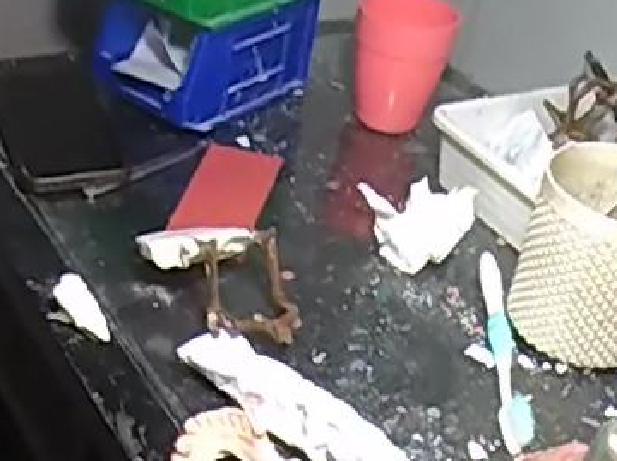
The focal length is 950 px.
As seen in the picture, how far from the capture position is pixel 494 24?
2.981 feet

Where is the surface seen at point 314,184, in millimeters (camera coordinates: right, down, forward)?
(4, -34, 709)

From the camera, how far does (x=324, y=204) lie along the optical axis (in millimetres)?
690

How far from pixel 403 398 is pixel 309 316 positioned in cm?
8.1

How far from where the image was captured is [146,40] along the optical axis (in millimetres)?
736

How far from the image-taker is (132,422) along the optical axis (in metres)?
0.49

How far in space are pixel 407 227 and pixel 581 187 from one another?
0.377 feet

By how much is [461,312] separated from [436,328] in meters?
0.03

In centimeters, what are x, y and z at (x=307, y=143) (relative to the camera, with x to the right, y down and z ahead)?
(-0.1, -6.9, 76.4)

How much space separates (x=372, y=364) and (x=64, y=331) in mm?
180

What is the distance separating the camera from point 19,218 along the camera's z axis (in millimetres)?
641

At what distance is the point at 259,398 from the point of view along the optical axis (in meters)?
0.50

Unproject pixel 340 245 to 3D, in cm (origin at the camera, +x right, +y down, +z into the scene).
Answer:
(2.1, 1.1, 65.0)

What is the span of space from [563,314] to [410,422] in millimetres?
117

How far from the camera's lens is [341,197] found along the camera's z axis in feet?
2.30

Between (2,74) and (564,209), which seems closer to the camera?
(564,209)

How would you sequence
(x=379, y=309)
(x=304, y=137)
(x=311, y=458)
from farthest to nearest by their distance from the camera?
(x=304, y=137) > (x=379, y=309) > (x=311, y=458)

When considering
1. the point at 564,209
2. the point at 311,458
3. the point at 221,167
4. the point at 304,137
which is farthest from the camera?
the point at 304,137

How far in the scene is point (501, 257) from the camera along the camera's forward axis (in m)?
0.66

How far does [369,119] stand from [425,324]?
240 mm

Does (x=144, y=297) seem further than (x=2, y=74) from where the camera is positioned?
No

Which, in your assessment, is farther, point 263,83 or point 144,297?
point 263,83

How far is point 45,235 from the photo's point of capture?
624mm
